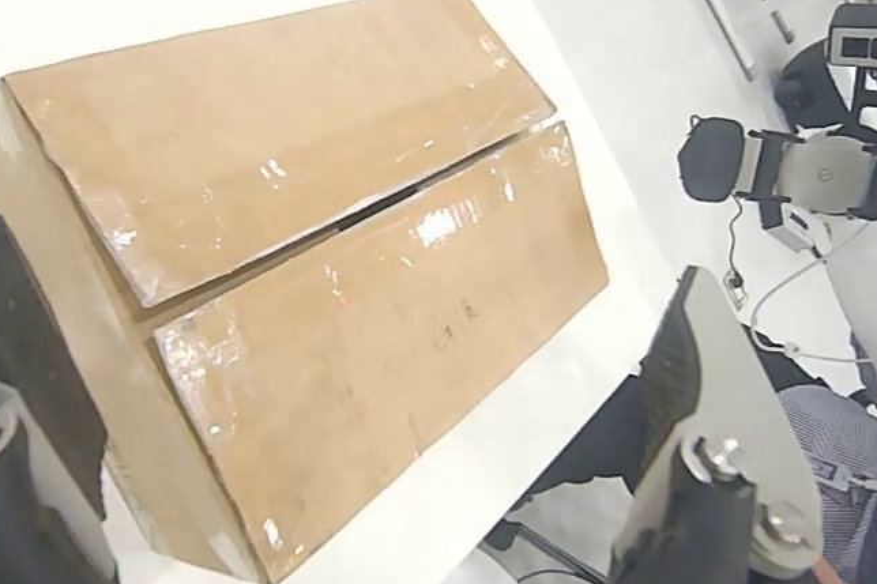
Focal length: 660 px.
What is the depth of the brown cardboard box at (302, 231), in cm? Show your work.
Real size ≈ 23.2 cm
Edges: (201, 34), (417, 455)
Size in pixels = √((417 − 201)² + (455 − 34)²) = 473 px
Depth = focal length × real size / size in pixels = 660 × 23.2 / 473 = 32.4 cm
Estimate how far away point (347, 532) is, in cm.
46.3
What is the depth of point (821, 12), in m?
3.935
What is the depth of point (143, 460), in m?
0.313
